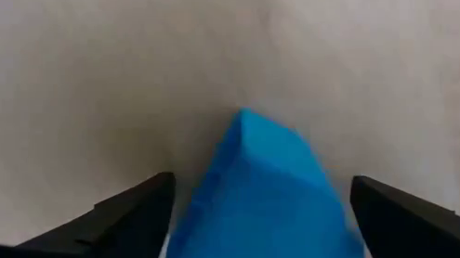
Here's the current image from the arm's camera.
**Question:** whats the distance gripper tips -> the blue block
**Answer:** 2.4 centimetres

